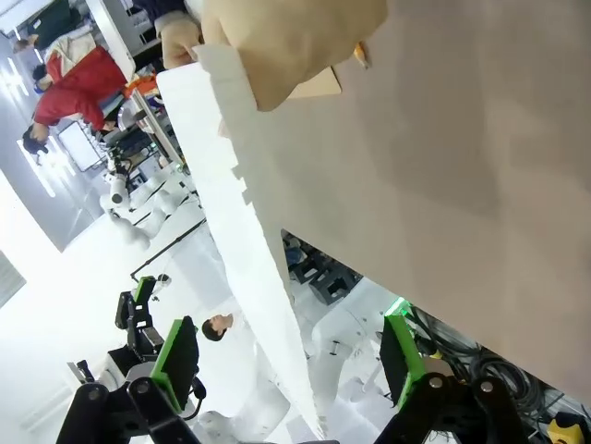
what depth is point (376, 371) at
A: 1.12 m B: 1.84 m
A: 1.12 m
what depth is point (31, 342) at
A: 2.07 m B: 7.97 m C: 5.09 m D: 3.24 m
D: 3.24 m
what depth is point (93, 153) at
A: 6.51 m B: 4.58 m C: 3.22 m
B: 4.58 m
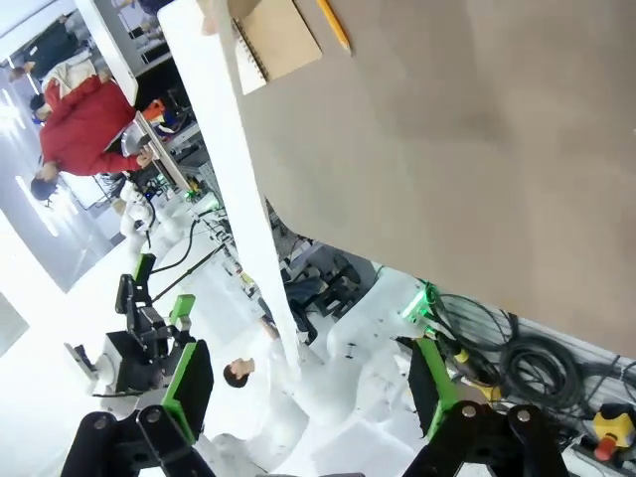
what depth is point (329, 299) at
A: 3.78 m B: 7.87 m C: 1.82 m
A: 3.78 m
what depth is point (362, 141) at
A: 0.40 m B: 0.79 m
A: 0.40 m
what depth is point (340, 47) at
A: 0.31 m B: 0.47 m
A: 0.31 m
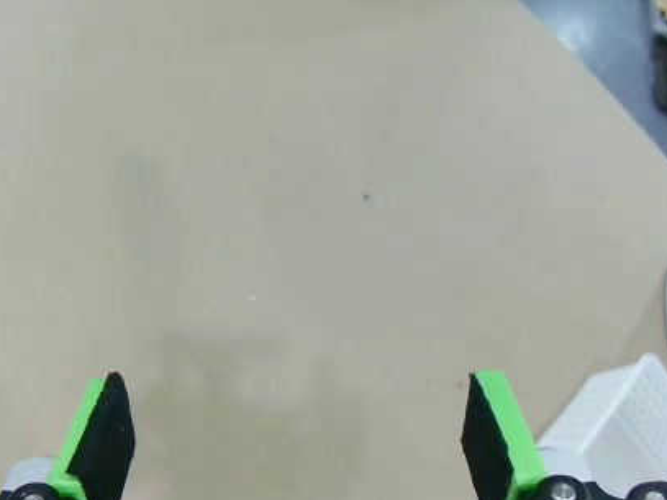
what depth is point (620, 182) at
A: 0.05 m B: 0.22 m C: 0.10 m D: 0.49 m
D: 0.49 m
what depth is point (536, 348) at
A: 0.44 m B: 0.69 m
A: 0.44 m
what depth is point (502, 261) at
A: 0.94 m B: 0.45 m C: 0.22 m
B: 0.45 m
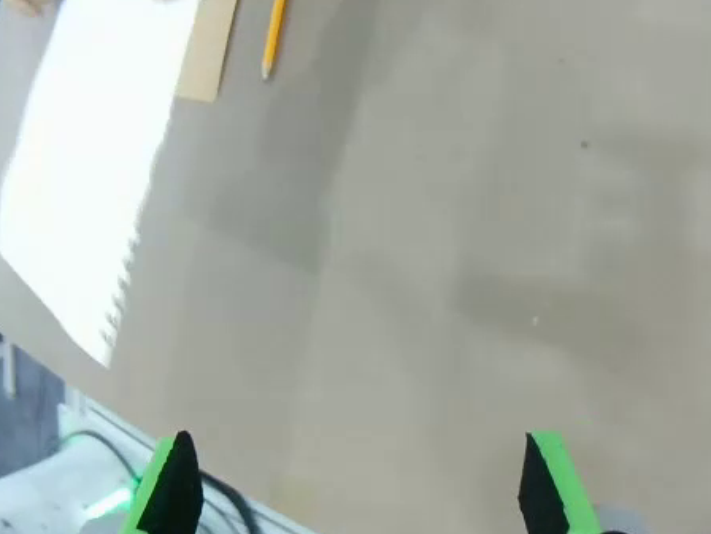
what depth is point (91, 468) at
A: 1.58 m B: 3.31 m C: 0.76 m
C: 0.76 m
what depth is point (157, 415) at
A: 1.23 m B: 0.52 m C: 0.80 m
B: 0.52 m
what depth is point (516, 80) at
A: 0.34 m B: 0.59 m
A: 0.34 m
